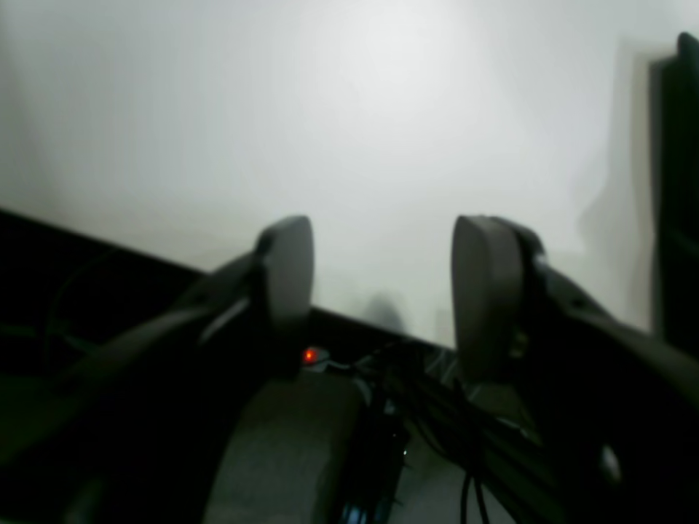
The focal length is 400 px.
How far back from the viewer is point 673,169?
0.543ft

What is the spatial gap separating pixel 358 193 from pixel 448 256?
0.041 meters

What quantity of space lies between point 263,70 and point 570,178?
12.5 centimetres

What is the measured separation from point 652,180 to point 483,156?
8.8 centimetres

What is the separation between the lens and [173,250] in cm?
12.5

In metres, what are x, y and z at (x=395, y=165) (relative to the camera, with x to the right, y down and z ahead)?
(0.017, -0.034, 0.141)

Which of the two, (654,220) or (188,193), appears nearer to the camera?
(188,193)

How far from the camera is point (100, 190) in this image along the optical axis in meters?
0.121

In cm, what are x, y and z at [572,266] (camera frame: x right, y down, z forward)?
(9.3, 0.2, 15.7)

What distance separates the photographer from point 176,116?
126 millimetres

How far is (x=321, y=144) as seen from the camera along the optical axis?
135 mm

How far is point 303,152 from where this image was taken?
13.4 cm

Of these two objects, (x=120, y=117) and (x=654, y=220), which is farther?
(x=654, y=220)

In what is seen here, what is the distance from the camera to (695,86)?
0.522 ft

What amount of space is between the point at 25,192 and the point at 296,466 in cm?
91.9

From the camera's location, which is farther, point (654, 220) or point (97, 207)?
point (654, 220)

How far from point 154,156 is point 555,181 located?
14.6 cm

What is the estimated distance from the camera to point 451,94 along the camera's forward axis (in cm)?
14.6

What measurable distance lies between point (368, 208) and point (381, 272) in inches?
0.90

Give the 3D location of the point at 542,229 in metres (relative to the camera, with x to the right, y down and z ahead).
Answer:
(0.078, -0.013, 0.154)

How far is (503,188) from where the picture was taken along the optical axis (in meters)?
0.150
